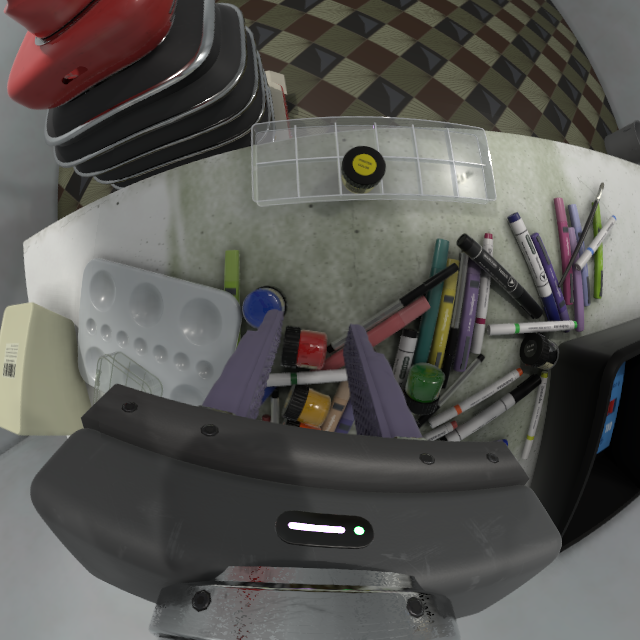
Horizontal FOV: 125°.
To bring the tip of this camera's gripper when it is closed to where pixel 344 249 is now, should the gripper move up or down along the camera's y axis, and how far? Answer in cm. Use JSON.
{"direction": "up", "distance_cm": 7.5}

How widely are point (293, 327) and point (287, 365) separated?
3.4 centimetres

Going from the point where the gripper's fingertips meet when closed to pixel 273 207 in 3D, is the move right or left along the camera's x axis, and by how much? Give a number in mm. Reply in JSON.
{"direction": "left", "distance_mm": 40}

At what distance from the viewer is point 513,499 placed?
5.5 centimetres

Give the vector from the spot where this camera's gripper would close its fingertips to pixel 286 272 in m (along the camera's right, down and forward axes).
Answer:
(-0.027, -0.054, 0.062)

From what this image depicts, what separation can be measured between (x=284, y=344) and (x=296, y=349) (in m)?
0.011

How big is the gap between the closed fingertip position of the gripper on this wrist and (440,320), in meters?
0.134

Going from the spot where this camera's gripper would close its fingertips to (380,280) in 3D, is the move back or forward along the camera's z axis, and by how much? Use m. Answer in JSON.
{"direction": "forward", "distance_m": 0.062}

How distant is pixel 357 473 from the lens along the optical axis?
6.3 cm

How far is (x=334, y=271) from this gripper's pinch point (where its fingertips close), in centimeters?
8.4

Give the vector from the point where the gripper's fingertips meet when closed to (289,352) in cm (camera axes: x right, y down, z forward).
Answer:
(-2.1, 1.8, 3.6)

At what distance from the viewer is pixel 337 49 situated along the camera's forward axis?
868mm

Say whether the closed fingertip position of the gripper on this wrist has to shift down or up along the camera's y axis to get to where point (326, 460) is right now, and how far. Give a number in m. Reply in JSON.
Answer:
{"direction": "down", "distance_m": 0.025}

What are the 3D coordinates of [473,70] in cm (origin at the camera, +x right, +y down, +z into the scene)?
(70.6, -114.8, 86.2)

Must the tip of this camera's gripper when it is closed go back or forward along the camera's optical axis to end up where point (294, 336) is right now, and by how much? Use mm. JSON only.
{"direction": "forward", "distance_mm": 39}

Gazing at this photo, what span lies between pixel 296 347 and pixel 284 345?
10mm

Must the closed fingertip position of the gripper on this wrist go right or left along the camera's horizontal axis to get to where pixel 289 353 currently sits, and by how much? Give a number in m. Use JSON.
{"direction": "left", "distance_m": 0.021}

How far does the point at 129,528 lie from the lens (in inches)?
1.37

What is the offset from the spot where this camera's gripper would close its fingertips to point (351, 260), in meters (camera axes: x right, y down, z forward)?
(0.034, -0.065, 0.059)

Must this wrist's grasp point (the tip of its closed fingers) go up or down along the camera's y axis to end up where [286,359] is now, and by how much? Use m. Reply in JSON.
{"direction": "down", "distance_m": 0.024}
